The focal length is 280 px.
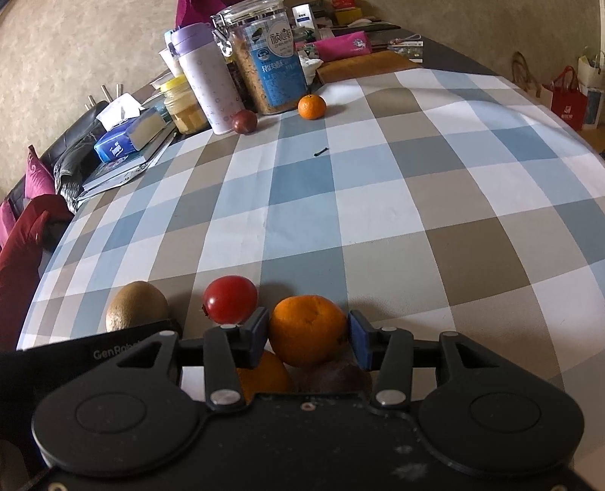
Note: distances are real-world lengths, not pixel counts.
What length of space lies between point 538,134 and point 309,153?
0.909ft

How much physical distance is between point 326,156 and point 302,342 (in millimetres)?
217

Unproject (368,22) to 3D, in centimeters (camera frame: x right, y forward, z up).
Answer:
(23.7, 84.8, 90.7)

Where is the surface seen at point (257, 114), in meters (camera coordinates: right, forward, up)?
(-0.085, 0.423, 0.220)

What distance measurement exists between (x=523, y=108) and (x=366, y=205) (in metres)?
0.294

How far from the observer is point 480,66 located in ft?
1.258

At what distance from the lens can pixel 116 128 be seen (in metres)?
0.449

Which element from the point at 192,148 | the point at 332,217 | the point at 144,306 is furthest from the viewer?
the point at 192,148

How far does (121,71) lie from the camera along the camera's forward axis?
3.799 ft

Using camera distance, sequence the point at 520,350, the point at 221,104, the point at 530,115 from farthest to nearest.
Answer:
the point at 221,104 → the point at 530,115 → the point at 520,350

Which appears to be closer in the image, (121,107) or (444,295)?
(444,295)

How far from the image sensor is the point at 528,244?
161mm

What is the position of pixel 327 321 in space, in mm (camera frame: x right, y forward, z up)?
(8, 127, -34)

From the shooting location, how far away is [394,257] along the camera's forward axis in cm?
18.9

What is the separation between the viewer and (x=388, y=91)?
1.105 ft

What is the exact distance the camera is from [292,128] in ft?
1.150

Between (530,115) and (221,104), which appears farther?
(221,104)

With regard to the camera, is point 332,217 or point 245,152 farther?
point 245,152

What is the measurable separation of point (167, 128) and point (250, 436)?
613 mm

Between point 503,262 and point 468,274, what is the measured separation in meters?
0.030

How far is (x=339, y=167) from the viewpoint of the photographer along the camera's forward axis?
269 mm

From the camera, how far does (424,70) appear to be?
0.358 m

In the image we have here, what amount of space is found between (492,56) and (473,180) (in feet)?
5.384
